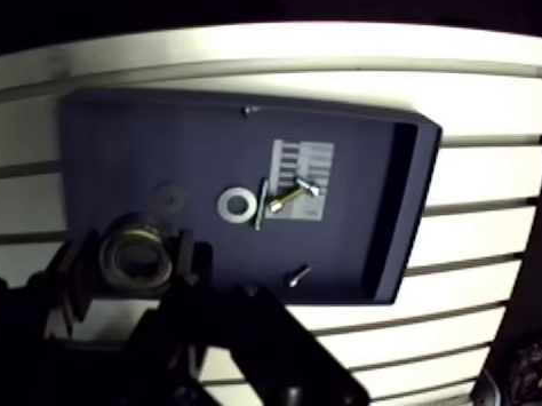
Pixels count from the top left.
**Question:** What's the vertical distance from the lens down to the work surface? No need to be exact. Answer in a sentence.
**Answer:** The camera is at 24cm.

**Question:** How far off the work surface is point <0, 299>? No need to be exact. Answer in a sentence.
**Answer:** Its height is 15cm.

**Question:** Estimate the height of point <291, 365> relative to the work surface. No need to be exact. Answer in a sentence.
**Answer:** It's 17cm up.

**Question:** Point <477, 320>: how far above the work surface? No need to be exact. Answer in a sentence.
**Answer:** Its height is 0cm.

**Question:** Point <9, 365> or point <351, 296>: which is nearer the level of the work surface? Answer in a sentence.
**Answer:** It's point <351, 296>.

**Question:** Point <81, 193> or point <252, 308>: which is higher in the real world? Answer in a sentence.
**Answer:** It's point <252, 308>.

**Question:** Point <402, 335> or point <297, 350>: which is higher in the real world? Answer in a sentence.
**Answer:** It's point <297, 350>.

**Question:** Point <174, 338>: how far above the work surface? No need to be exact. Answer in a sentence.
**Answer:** It's 17cm up.

